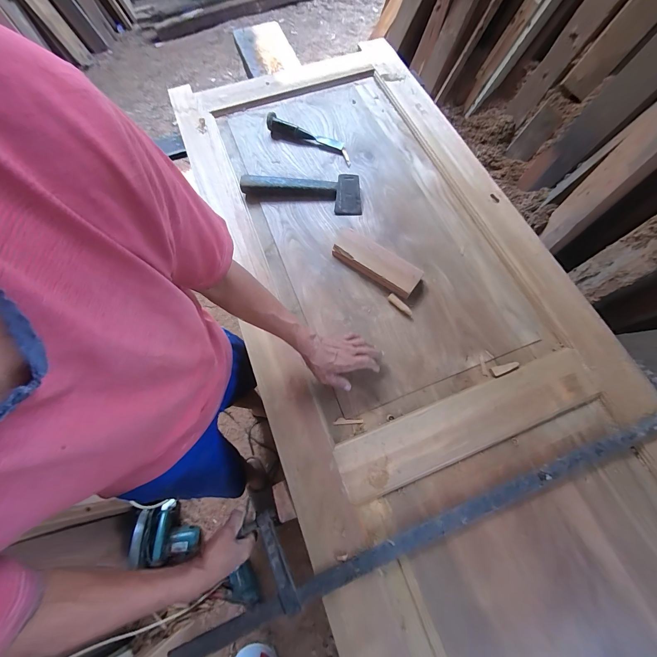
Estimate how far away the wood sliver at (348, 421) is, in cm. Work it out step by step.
Endpoints: (333, 422), (363, 422)
Actual span ≈ 6.6 cm
Apparent span = 363 - 333 = 30 px
Focal length ≈ 290 px
Distance = focal length × actual span / apparent span = 290 × 6.6 / 30 = 63.8 cm
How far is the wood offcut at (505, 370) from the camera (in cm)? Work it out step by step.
Endpoints: (491, 373), (519, 364)
Actual span ≈ 6.7 cm
Apparent span = √((519 - 491)² + (373 - 364)²) = 29 px
Distance = focal length × actual span / apparent span = 290 × 6.7 / 29 = 67.0 cm
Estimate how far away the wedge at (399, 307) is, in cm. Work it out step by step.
Endpoints: (388, 295), (412, 316)
Actual span ≈ 7.9 cm
Apparent span = √((412 - 388)² + (316 - 295)²) = 32 px
Distance = focal length × actual span / apparent span = 290 × 7.9 / 32 = 71.6 cm
